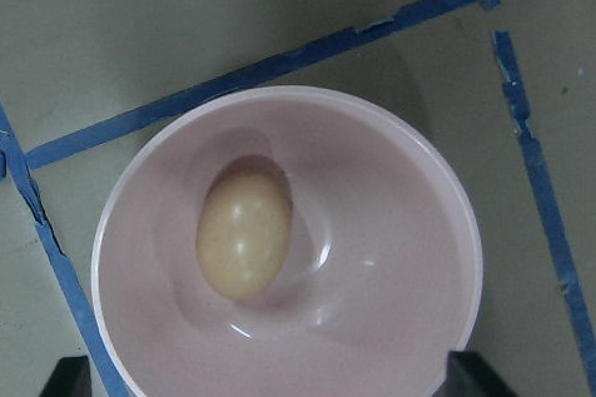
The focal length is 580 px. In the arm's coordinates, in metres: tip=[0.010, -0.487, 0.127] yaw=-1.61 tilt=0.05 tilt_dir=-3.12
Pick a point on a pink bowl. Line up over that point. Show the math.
Pink bowl: pixel (303, 371)
Where the gripper would land: (246, 258)
Offset right in the image ≈ 0.025 m
Offset up in the image ≈ -0.054 m
Image right, in the arm's axes = (cos(yaw), sin(yaw)) = (cos(-1.61), sin(-1.61)) = (-0.039, -0.999)
Image up, in the arm's axes = (-sin(yaw), cos(yaw)) = (0.999, -0.039)
Move = offset right × image right + offset up × image up = 0.025 × (-0.039, -0.999) + (-0.054) × (0.999, -0.039) = (-0.055, -0.023) m
Target = tip + move = (0.010, -0.487) + (-0.055, -0.023) = (-0.045, -0.510) m
Length of the move = √((-0.055)² + (-0.023)²) = 0.060 m
Lined up before the move (within 0.02 m)? 0.060 ≥ 0.02, so no
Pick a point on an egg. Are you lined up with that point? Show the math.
Egg: pixel (244, 221)
Where the gripper would land: (246, 258)
Offset right in the image ≈ -0.001 m
Offset up in the image ≈ 0.016 m
Image right, in the arm's axes = (cos(yaw), sin(yaw)) = (cos(-1.61), sin(-1.61)) = (-0.039, -0.999)
Image up, in the arm's axes = (-sin(yaw), cos(yaw)) = (0.999, -0.039)
Move = offset right × image right + offset up × image up = -0.001 × (-0.039, -0.999) + 0.016 × (0.999, -0.039) = (0.016, 0.000) m
Target = tip + move = (0.010, -0.487) + (0.016, 0.000) = (0.026, -0.487) m
Length of the move = √(0.016² + 0.000²) = 0.016 m
Lined up (within 0.02 m)? 0.016 < 0.02, so yes
